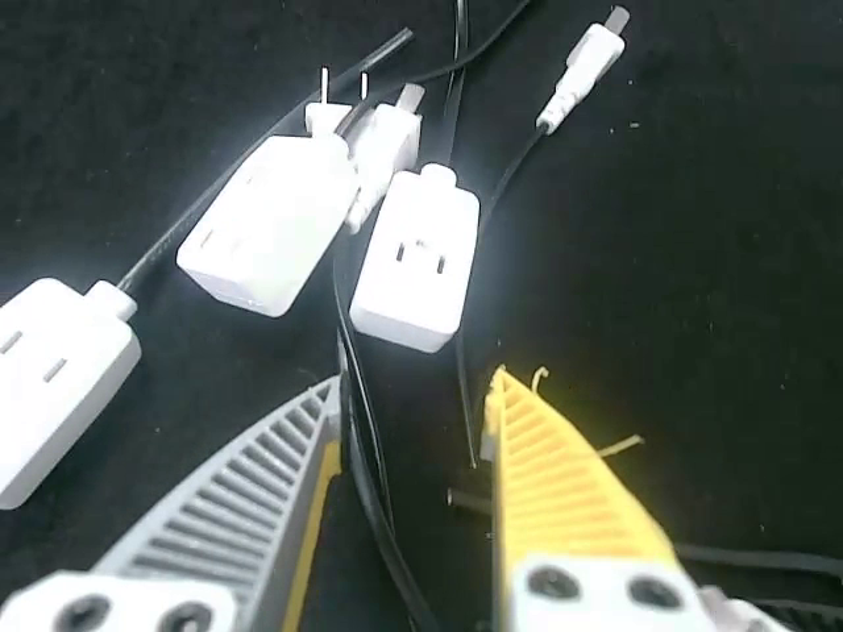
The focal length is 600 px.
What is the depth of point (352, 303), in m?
0.170
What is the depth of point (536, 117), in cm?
23.3
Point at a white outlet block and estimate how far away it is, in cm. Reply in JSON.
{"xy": [415, 257], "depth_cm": 17.1}
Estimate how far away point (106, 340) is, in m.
0.153
